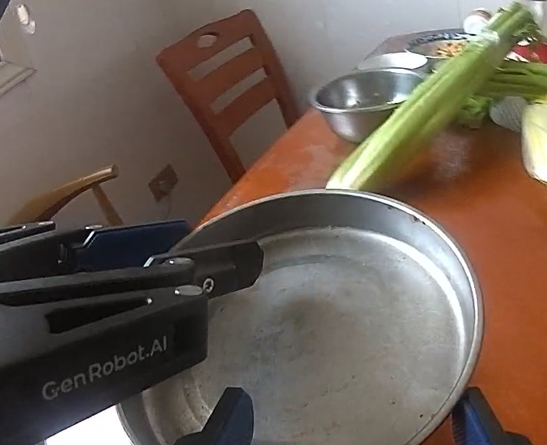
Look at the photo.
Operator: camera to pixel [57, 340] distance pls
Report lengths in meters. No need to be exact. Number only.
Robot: 0.07
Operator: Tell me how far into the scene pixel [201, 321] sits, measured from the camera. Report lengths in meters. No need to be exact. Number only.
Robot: 0.10
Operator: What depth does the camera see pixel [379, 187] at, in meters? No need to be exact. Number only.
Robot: 0.42
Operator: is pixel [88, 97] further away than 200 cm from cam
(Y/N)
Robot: N
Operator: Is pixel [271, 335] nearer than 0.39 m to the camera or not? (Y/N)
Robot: Y
